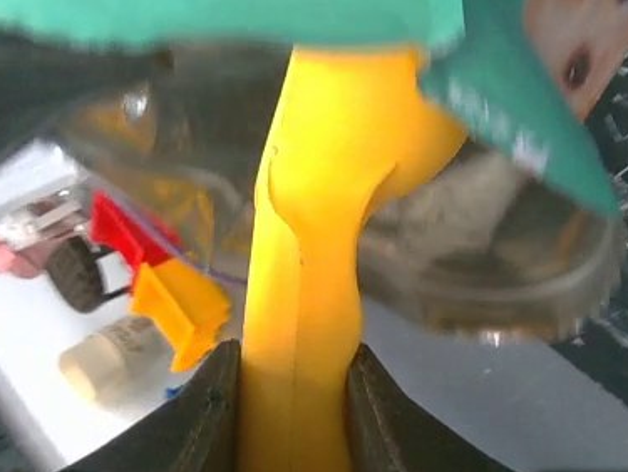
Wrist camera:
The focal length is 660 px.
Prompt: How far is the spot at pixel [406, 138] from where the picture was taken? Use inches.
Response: 5.1 inches

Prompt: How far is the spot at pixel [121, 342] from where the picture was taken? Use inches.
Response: 99.1 inches

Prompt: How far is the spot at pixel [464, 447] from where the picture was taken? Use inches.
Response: 3.4 inches

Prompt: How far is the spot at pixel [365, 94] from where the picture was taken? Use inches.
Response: 5.0 inches

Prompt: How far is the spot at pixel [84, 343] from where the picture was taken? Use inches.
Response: 98.1 inches

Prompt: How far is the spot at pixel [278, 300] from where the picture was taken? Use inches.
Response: 4.9 inches

